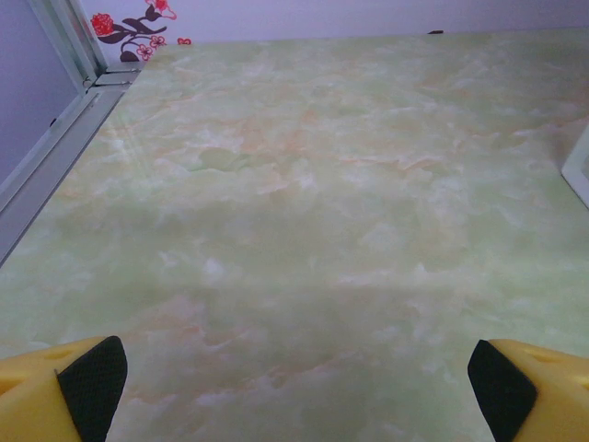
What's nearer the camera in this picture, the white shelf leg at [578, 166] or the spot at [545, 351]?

Looks like the spot at [545, 351].

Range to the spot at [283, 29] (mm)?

I'd estimate 403 millimeters.

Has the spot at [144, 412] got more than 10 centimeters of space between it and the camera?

yep

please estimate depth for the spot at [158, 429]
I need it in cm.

Around 15.3 centimeters.

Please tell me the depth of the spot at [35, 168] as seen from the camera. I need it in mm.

It's 318 millimeters away.

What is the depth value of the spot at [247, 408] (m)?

It's 0.156 meters away.

